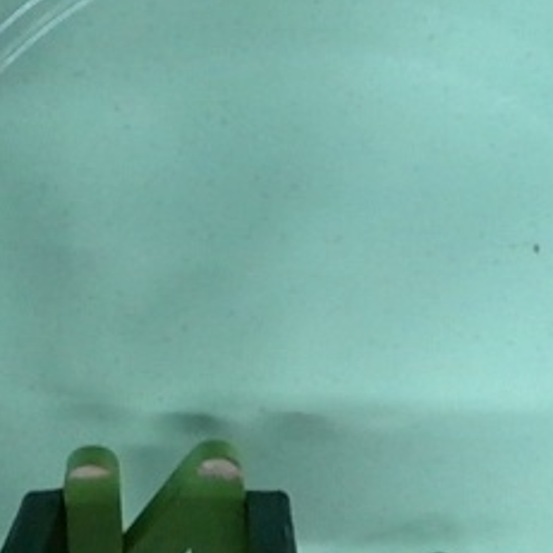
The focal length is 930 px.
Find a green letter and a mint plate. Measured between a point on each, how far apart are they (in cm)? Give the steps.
Green letter: pixel (152, 544), depth ≈ 14.6 cm
Mint plate: pixel (448, 106), depth ≈ 14.9 cm
Difference in the image plane ≈ 8.4 cm
Depth difference = 14.9 - 14.6 = 0.3 cm
Distance = sqrt(difference in the image plane^2 + depth difference^2) = sqrt(8.4^2 + 0.3^2) = 8.4 cm
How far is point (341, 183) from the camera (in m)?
0.154
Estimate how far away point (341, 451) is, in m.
0.168
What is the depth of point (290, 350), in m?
0.163
